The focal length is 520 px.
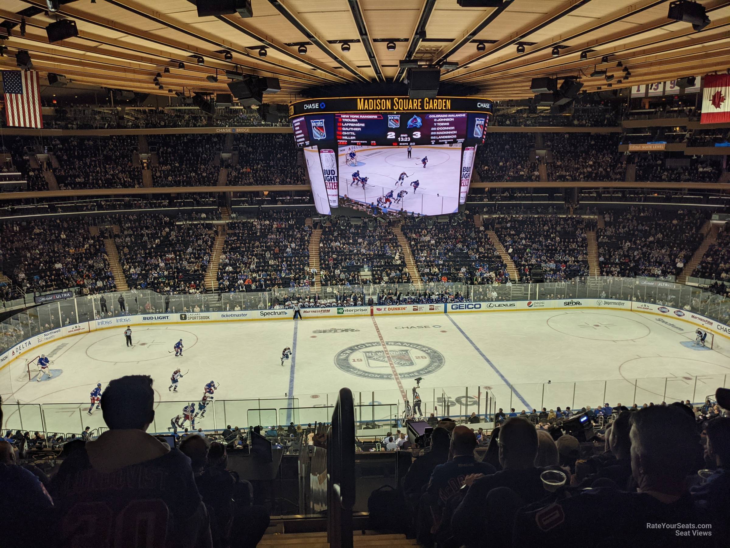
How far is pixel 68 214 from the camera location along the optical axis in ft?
112

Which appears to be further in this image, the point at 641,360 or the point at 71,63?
the point at 641,360

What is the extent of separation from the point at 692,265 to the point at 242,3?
3444 centimetres

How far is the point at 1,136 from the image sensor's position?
3108 centimetres

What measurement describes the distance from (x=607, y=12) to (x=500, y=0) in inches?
114

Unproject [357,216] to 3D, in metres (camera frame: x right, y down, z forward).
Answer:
(-0.34, -2.61, 23.83)

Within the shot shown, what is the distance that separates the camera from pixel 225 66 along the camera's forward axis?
1253cm

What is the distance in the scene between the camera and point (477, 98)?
18828mm

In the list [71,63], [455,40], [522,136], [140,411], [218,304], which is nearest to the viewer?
[140,411]

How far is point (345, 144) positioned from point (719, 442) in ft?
59.7

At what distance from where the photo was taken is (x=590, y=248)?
36.2 m

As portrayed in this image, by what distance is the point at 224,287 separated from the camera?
31.9 m

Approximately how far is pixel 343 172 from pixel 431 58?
10.6m

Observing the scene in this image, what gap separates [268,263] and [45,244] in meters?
13.2

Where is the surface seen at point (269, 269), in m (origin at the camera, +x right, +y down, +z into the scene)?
(-6.13, -0.30, 33.31)

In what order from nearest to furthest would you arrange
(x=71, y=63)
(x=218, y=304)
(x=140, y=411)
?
(x=140, y=411)
(x=71, y=63)
(x=218, y=304)

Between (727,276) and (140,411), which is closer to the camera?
(140,411)

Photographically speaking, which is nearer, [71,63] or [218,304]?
[71,63]

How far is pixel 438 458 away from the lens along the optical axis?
3.79 metres

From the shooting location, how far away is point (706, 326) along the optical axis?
83.7 ft

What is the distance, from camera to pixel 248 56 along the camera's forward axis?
11.3 m

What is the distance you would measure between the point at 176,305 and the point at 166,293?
95.3 inches

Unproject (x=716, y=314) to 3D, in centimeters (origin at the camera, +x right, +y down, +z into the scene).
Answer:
(1669, 193, 2475)
